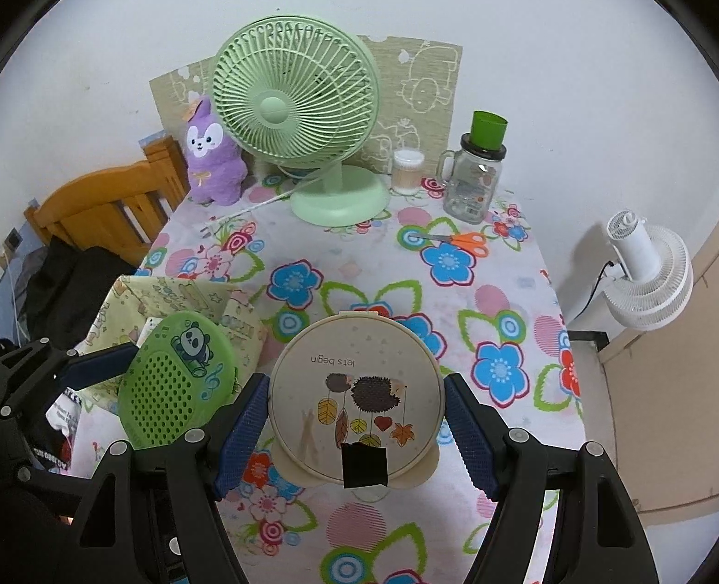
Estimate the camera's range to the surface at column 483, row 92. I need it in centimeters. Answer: 37.6 centimeters
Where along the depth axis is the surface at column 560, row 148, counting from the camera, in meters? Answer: 0.425 meters
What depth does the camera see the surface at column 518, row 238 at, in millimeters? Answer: 433 millimeters
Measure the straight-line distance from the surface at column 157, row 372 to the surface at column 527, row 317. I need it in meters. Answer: 0.408 meters
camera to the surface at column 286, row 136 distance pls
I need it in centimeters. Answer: 28.5 centimeters
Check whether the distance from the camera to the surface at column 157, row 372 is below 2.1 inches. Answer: no
